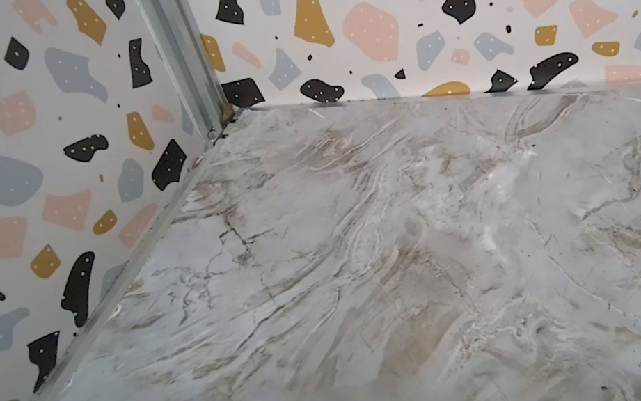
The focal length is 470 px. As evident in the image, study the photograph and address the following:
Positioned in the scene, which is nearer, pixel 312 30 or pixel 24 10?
pixel 24 10

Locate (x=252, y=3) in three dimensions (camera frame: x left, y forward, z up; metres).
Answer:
(0.063, 0.484, 0.183)

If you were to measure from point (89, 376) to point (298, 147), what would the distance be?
229 millimetres

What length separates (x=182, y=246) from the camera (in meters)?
0.38

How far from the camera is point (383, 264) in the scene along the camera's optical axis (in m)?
0.32

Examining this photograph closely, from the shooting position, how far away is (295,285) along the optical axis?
0.32 m

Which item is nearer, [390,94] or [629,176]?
[629,176]

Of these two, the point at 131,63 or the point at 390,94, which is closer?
the point at 131,63

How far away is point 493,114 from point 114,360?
0.34 meters

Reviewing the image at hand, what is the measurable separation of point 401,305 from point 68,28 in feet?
1.09

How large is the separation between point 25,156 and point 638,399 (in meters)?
0.42

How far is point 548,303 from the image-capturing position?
0.26 meters

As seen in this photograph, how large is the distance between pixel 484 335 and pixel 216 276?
18.9cm

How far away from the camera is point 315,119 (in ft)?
1.56

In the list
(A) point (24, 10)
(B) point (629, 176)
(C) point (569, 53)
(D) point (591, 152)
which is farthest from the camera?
(C) point (569, 53)

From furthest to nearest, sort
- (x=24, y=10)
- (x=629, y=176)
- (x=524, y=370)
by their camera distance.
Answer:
(x=24, y=10), (x=629, y=176), (x=524, y=370)

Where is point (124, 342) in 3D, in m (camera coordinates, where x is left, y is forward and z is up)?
(0.120, 0.327, -0.084)

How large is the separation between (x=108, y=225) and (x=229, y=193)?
11.0cm

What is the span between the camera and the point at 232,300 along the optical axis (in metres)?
0.33

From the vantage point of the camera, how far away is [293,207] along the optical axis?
385 millimetres

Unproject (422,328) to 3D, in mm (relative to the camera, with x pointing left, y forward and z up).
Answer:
(-62, 272, -71)

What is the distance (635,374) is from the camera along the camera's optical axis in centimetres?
21.7

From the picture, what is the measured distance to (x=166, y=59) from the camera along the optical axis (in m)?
0.51
